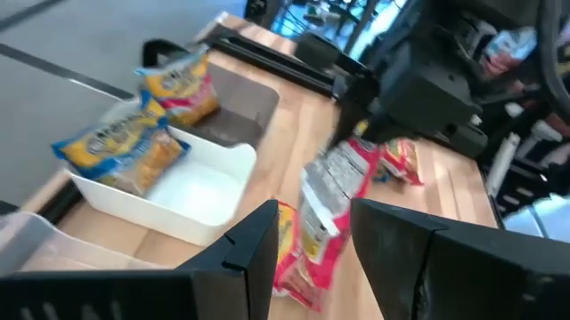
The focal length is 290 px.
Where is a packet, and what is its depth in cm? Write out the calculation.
Pixel: (123, 151)
Opposite edges: (86, 177), (167, 121)
Span in pixels = sqrt((167 - 86)^2 + (177 - 121)^2) = 98 px
Actual span ≈ 12.2 cm
Distance = focal length * actual span / span in pixels = 290 * 12.2 / 98 = 36.1 cm
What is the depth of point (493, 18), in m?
0.156
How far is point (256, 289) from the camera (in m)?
0.067
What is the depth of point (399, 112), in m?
0.197
